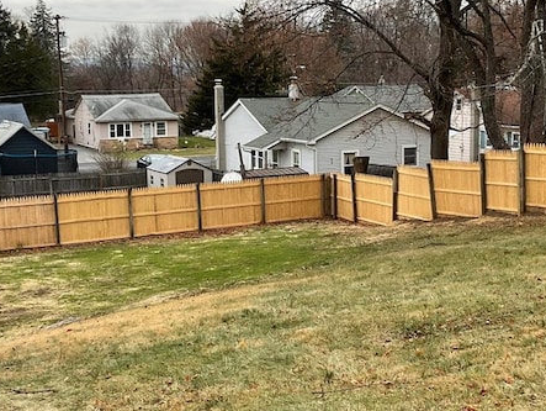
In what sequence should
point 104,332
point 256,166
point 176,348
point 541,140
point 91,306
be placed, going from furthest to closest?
point 256,166 > point 541,140 > point 91,306 > point 104,332 > point 176,348

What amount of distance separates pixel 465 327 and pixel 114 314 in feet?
23.1

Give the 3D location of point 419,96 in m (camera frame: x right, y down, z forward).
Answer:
(8.11, -6.00, 39.53)

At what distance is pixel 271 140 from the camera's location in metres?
33.7

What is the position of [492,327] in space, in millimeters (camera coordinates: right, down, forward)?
(2228, 1239, 7308)

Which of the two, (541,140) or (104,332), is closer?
(104,332)

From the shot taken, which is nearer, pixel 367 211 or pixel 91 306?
pixel 91 306

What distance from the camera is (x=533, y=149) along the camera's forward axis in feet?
57.0

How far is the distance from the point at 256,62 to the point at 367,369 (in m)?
33.7

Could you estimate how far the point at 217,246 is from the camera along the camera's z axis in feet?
68.8

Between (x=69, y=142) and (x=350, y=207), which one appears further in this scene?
(x=69, y=142)

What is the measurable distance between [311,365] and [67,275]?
12.0 m

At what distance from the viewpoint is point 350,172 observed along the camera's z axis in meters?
31.8

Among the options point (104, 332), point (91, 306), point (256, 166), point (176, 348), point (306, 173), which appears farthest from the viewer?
point (256, 166)

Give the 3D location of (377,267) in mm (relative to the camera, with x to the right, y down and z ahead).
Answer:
(1875, 1102, 12847)

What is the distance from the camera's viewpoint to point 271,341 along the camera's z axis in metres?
8.44

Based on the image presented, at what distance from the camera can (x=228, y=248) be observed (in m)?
20.3

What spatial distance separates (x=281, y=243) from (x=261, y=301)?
9.54 metres

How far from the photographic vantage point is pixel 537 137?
19.2 metres

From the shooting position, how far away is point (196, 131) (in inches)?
2449

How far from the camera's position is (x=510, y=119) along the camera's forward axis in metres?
36.8

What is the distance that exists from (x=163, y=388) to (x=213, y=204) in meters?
16.7

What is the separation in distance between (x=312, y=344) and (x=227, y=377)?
1.09 metres
